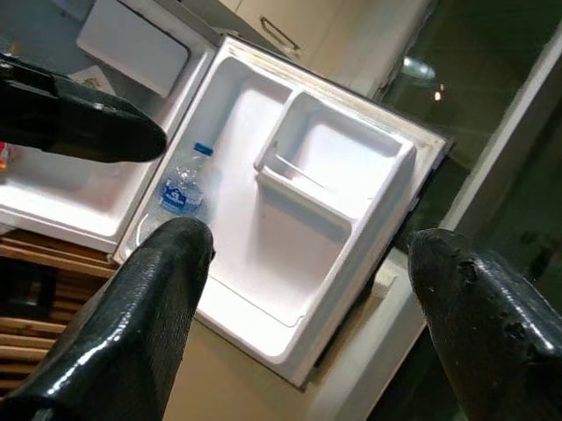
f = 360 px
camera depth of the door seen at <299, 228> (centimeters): 50.7
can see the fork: No.
